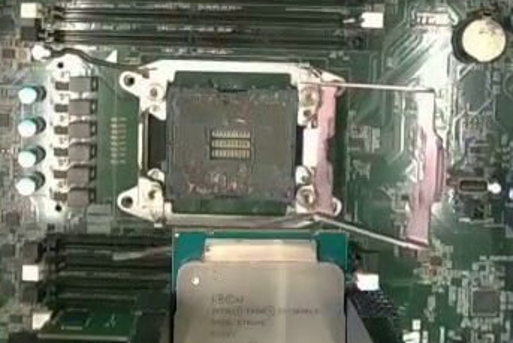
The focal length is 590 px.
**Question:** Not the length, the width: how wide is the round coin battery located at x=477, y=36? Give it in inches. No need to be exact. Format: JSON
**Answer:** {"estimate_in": 1}

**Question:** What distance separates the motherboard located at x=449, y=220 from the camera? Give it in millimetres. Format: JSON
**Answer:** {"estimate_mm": 278}

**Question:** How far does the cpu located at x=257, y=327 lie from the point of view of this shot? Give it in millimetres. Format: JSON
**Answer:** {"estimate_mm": 145}

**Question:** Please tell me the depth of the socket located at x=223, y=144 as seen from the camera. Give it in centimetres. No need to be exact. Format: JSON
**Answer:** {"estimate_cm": 27}

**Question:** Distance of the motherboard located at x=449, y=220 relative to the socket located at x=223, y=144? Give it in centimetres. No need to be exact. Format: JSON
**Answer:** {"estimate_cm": 11}

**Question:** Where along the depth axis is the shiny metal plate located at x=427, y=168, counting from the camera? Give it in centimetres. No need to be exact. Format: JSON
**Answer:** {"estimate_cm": 27}

